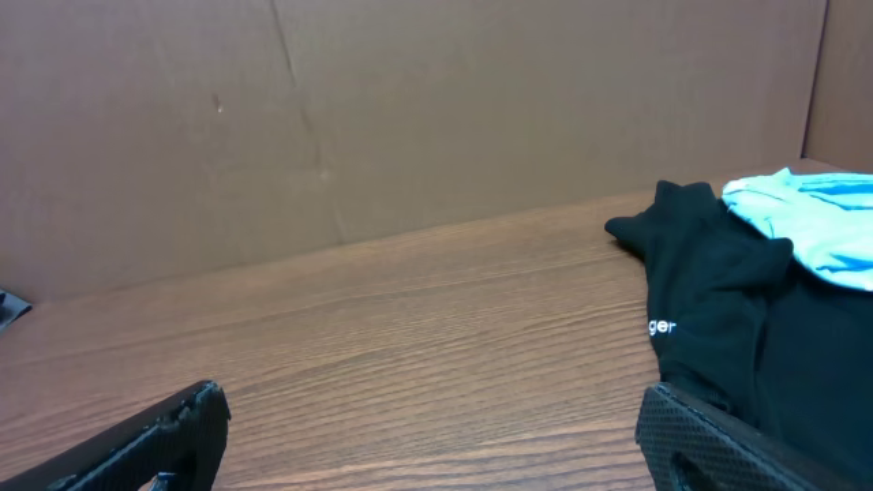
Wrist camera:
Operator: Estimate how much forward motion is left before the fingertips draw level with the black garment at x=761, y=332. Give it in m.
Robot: About 0.191 m.
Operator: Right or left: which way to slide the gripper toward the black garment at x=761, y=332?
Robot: Right.
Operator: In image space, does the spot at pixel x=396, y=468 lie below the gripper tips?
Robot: Yes.
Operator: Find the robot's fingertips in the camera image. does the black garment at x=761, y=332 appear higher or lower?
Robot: Higher.
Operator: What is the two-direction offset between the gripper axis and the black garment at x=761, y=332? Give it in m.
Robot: 0.236 m right; 0.118 m down.
